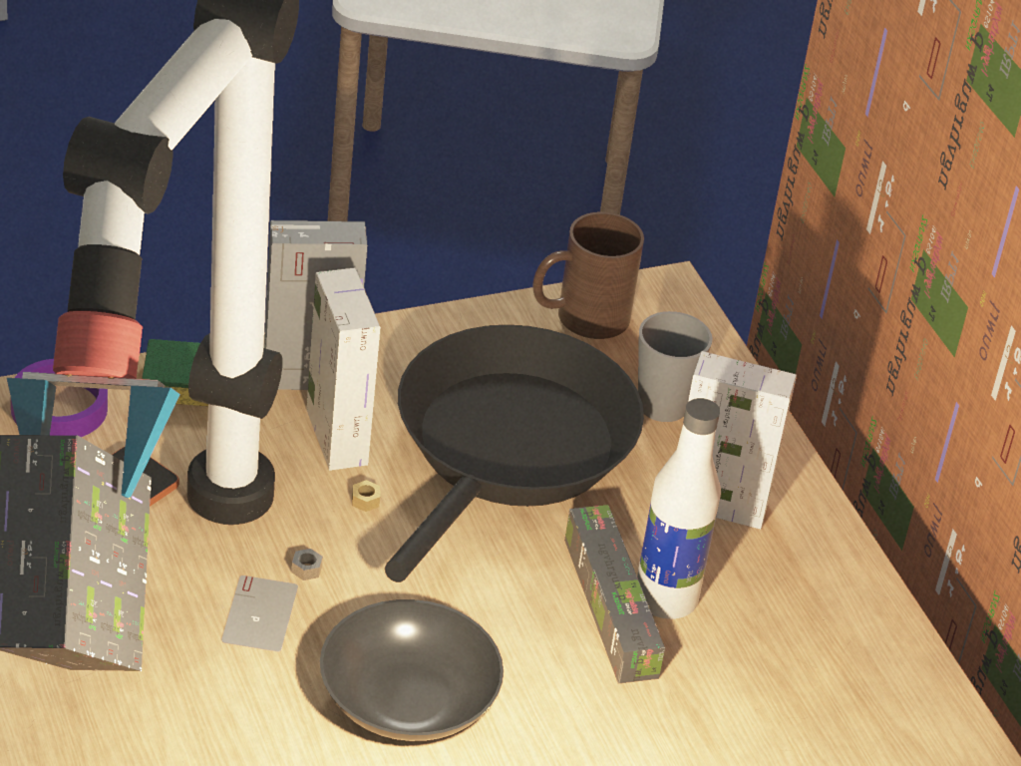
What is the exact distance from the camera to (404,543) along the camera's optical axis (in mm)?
2435

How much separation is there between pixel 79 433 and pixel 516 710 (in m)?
0.523

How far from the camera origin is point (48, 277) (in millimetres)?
3838

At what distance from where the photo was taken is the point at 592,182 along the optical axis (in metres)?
4.141

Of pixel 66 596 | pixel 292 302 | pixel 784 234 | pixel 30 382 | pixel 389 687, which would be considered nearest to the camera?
pixel 66 596

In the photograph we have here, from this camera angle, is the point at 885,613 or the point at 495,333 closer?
the point at 885,613

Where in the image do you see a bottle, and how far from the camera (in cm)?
(682, 518), 240.2 cm

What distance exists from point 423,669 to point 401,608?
0.058 metres

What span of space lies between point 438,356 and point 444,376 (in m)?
0.022

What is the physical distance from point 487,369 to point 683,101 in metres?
1.702

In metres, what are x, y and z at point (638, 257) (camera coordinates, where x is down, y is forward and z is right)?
(-0.126, 2.734, 0.129)

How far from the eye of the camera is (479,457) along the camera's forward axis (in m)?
2.619

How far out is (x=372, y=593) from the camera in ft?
8.107

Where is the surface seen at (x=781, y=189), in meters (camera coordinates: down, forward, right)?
(-0.206, 2.883, 0.288)

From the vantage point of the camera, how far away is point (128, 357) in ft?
6.865

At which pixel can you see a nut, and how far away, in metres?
[366, 491], 2.565 metres

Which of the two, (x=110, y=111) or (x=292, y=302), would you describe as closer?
(x=292, y=302)

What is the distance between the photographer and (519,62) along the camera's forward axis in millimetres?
4366

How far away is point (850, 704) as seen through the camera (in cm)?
242.6
